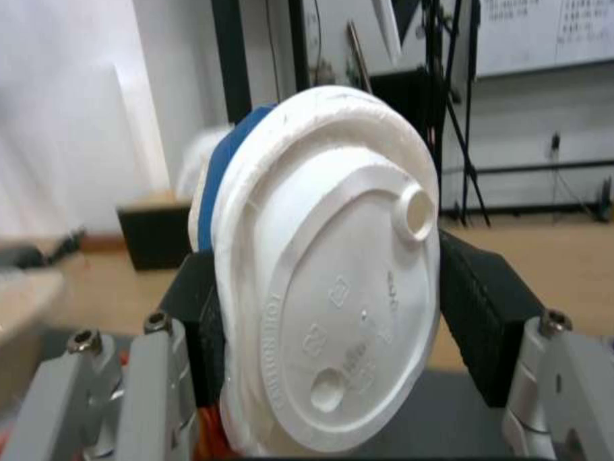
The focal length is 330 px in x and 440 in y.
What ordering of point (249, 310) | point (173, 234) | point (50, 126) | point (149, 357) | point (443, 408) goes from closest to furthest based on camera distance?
point (149, 357), point (249, 310), point (443, 408), point (173, 234), point (50, 126)

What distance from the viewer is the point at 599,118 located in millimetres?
2047

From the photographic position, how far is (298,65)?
3.519 ft

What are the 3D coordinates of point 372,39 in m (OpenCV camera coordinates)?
(0.461, -1.006, 2.299)

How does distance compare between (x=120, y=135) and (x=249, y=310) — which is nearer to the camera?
(x=249, y=310)

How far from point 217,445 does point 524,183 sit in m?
2.614

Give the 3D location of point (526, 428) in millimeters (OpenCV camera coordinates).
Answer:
(56, 38, 82)

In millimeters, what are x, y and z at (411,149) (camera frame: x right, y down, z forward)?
(34, -20, 107)

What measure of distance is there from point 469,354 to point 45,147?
78.3cm

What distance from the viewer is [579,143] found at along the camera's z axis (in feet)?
6.958

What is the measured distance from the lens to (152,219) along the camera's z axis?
0.480 meters

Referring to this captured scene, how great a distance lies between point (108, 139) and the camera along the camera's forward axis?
54.3 centimetres

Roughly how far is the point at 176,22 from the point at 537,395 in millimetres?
691

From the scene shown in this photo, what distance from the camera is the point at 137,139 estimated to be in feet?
1.786

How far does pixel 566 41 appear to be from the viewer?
5.968 feet

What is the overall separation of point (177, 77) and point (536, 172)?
2.439 m

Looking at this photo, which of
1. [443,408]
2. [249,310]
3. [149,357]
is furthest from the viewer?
[443,408]

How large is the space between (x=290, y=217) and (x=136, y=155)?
0.541 metres

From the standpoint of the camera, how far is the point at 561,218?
216.3 centimetres

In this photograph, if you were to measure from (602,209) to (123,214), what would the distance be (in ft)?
9.210

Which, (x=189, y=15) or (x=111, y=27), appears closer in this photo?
(x=111, y=27)

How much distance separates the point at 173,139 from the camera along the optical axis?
61.0 cm

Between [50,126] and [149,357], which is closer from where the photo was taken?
[149,357]
